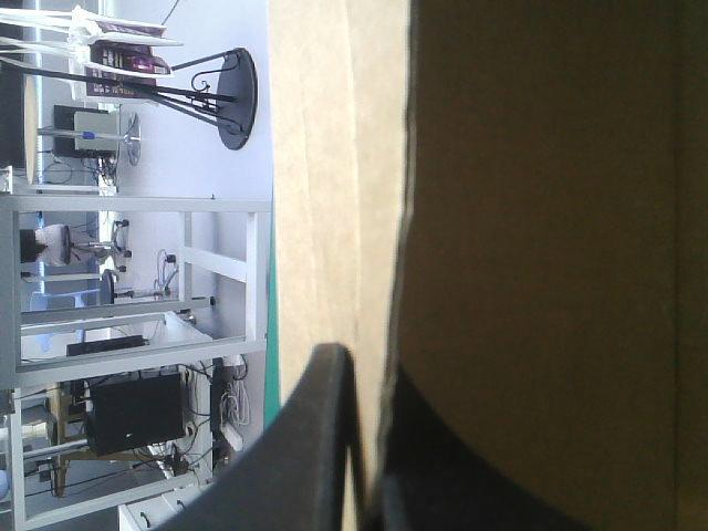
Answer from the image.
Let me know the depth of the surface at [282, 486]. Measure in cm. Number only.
6.8
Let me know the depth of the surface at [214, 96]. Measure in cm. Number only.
263.5
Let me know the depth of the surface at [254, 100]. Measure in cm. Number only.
245.7
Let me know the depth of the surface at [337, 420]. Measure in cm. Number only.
8.6
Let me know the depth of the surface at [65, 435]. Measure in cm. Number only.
281.4
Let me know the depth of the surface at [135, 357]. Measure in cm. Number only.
187.8
